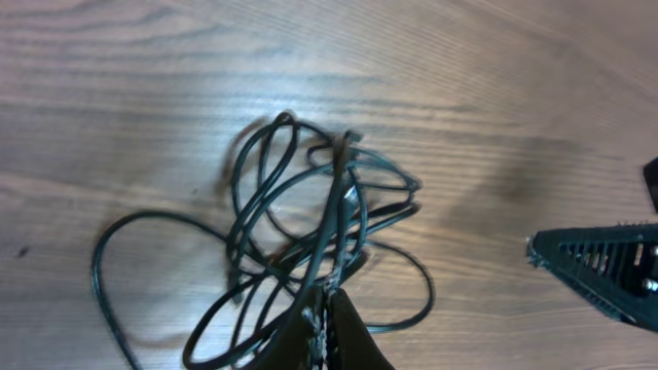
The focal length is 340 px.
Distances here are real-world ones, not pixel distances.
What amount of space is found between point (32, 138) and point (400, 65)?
0.268 metres

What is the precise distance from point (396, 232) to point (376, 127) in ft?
0.319

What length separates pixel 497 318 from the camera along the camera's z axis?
0.371m

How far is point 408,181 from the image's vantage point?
0.305m

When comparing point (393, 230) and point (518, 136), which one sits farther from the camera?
point (518, 136)

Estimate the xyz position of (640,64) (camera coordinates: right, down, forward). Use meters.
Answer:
(0.393, -0.154, 0.419)

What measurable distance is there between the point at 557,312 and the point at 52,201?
1.716ft

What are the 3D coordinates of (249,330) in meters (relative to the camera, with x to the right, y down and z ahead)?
(-0.064, 0.115, 0.264)

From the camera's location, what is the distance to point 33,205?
203 mm

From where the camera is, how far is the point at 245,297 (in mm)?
260

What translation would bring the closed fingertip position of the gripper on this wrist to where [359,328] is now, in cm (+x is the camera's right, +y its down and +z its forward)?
(0.7, -0.5, -2.7)

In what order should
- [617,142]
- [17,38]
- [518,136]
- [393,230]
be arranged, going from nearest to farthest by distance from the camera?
[17,38] → [393,230] → [518,136] → [617,142]

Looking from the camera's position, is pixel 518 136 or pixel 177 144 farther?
pixel 518 136

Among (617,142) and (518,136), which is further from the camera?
(617,142)

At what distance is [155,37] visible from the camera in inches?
8.58

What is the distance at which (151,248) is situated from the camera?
231mm

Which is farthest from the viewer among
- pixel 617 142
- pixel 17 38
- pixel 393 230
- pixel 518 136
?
pixel 617 142

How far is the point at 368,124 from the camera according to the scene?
0.931 ft

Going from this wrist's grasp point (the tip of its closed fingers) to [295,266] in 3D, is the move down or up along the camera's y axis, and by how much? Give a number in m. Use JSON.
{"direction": "down", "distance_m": 0.031}

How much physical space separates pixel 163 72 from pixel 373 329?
10.73 inches

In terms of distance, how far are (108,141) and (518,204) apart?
0.384 metres

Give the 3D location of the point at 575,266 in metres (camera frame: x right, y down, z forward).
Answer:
(0.166, 0.055, 0.224)

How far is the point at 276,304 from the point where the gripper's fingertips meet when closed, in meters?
0.191

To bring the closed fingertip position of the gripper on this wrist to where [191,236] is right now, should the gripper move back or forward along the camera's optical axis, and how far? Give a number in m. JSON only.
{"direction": "forward", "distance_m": 0.145}

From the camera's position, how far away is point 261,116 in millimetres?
249

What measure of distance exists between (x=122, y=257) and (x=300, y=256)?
0.126 metres

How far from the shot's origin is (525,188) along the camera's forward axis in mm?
365
